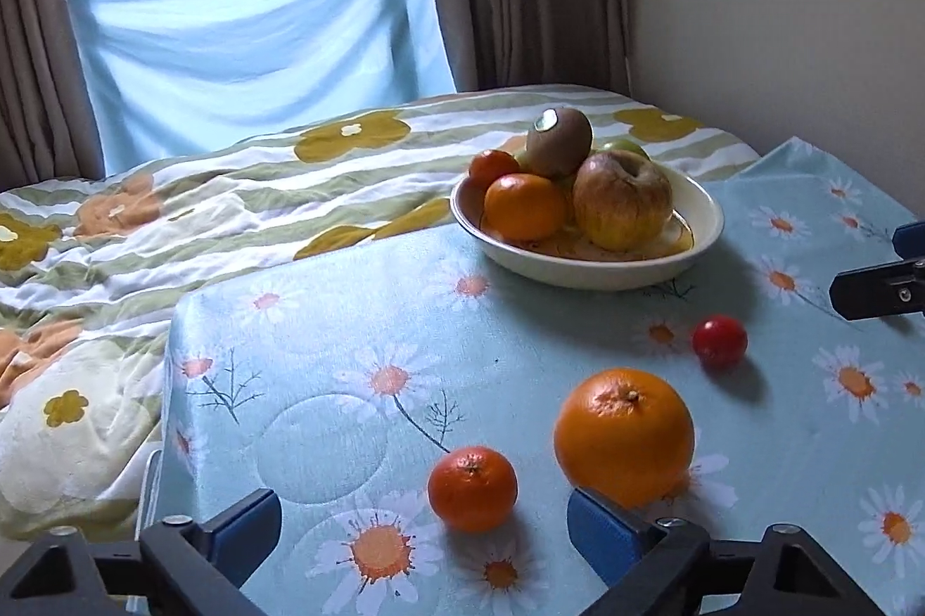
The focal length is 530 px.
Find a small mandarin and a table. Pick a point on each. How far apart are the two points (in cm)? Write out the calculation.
Small mandarin: pixel (470, 490), depth ~ 19.9 cm
Table: pixel (307, 383), depth ~ 29.3 cm
Offset in the image plane ~ 9.3 cm
Depth offset = 29.3 - 19.9 = 9.4 cm
Straight-line distance = sqrt(offset in the image plane**2 + depth offset**2) = sqrt(9.3**2 + 9.4**2) = 13.2 cm
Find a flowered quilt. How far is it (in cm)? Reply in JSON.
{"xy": [82, 283], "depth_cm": 83.6}
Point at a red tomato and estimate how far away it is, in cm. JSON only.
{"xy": [719, 342], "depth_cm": 24.7}
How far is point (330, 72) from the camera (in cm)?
138.0
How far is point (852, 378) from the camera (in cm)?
23.6
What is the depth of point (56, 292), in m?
0.812
